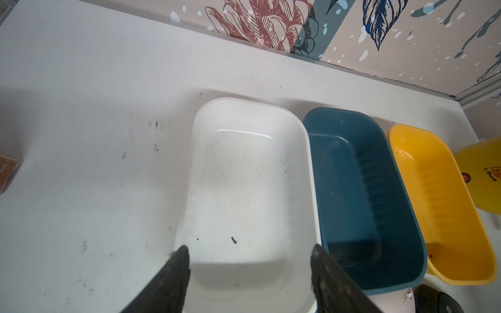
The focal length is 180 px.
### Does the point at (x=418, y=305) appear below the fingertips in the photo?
yes

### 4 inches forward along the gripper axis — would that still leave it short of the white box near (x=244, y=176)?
yes

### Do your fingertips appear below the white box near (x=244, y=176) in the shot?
yes

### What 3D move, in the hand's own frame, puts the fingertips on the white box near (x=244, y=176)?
left by 0.3 inches; down by 2.7 inches; forward by 6.7 inches

